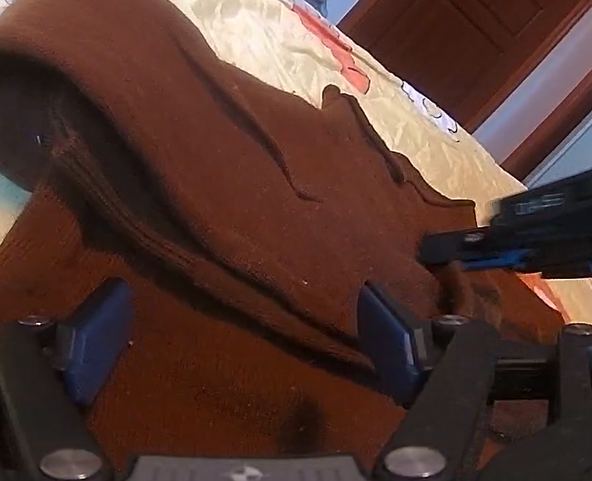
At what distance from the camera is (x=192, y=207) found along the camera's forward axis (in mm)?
165

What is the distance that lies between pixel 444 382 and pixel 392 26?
254.5 centimetres

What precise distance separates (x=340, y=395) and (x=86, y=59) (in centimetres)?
12.8

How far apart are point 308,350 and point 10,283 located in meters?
0.096

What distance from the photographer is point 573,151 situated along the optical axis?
152.8cm

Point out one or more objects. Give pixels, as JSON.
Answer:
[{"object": "brown sweater", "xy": [237, 163]}]

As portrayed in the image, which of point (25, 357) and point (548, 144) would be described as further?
point (548, 144)

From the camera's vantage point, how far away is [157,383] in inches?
5.78

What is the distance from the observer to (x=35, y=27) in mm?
143

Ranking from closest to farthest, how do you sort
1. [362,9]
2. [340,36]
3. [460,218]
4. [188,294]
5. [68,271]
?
[68,271] < [188,294] < [460,218] < [340,36] < [362,9]

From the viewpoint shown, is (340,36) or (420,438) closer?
(420,438)

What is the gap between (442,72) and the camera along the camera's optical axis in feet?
8.435

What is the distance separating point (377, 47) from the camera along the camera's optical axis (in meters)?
2.461

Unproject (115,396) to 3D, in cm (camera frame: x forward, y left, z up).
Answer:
(13.6, 4.3, -3.9)

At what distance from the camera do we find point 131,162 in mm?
157

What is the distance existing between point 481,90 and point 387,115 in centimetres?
234.0

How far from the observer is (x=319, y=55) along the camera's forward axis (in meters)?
0.502

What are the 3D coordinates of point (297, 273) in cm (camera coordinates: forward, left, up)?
(19.6, 0.0, -1.1)
